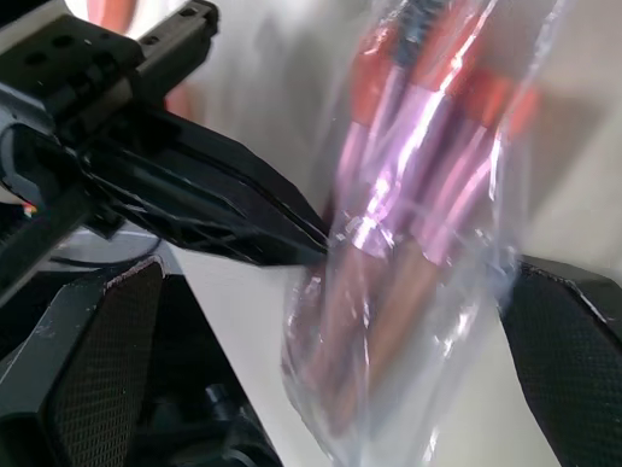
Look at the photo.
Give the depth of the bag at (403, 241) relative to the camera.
108 mm
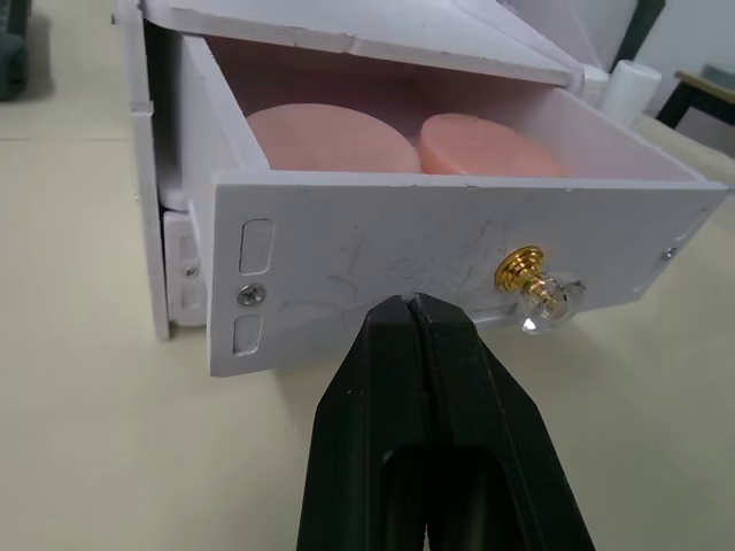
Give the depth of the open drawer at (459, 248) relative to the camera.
101 mm
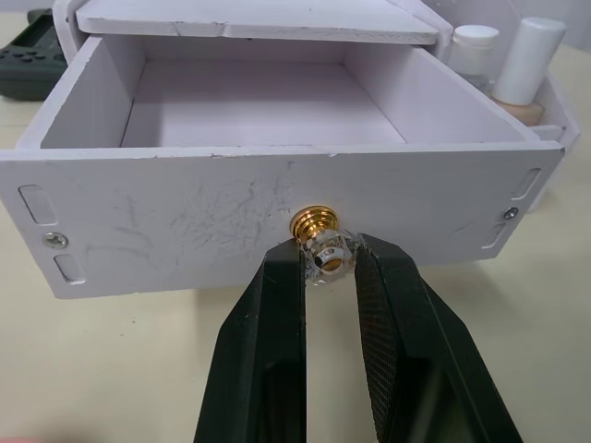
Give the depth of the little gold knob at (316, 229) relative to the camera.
94 mm
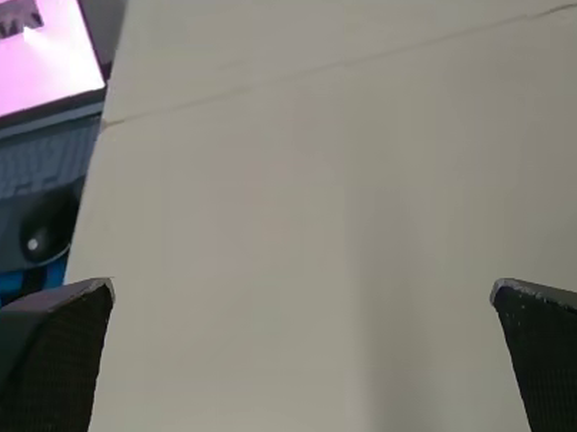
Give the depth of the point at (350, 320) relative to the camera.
235 mm
